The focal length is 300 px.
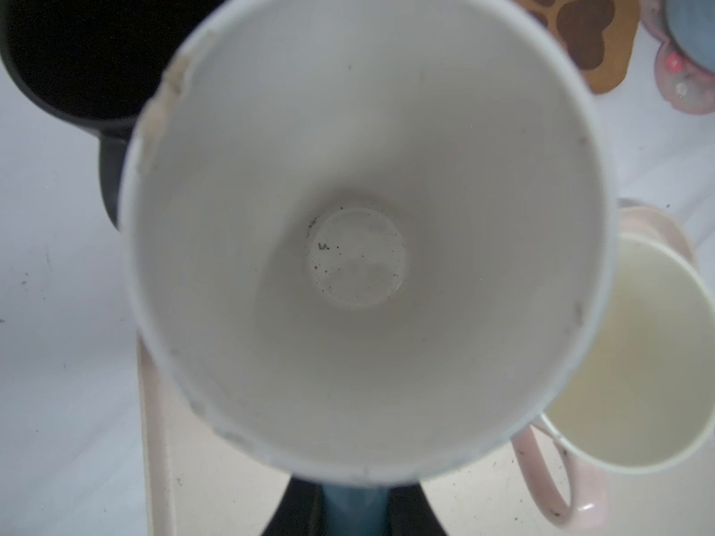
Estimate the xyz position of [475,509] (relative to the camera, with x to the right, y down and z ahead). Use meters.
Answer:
(0.078, 0.148, 0.203)

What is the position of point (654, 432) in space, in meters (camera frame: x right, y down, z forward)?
(0.114, 0.059, 0.118)

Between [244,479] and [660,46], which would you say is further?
[660,46]

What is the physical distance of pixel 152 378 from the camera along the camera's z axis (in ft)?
0.65

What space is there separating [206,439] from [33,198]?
0.653 feet

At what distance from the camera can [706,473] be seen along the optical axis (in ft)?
0.69

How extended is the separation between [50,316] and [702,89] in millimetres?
510

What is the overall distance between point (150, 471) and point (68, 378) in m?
0.08

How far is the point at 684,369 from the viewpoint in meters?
0.12

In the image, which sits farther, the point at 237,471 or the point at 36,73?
the point at 237,471

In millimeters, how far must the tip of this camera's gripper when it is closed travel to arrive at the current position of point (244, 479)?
146

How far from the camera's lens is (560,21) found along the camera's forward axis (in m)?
0.23

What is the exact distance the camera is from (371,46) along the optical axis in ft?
0.20

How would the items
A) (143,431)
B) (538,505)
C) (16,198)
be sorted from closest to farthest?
(538,505), (143,431), (16,198)

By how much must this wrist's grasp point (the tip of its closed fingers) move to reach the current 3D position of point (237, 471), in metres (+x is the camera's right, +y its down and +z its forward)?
(-0.075, 0.074, 0.101)

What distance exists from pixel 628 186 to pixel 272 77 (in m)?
0.28

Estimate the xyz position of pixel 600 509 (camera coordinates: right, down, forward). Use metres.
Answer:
(0.095, 0.088, 0.121)

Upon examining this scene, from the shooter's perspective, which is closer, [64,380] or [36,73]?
[36,73]

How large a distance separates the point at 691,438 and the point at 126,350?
291 mm

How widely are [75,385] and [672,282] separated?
1.074 ft

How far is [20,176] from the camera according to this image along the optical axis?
20.8 centimetres

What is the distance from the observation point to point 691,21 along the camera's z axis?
22.5cm

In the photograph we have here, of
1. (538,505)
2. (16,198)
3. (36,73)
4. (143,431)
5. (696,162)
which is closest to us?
(36,73)

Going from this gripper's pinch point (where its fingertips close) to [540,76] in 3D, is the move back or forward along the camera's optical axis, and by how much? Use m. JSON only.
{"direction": "back", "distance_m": 0.043}

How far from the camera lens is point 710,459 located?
0.21 meters

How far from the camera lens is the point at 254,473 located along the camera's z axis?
0.20m

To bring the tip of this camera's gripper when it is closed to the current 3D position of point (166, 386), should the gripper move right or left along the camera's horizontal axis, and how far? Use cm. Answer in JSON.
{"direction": "left", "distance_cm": 12.4}
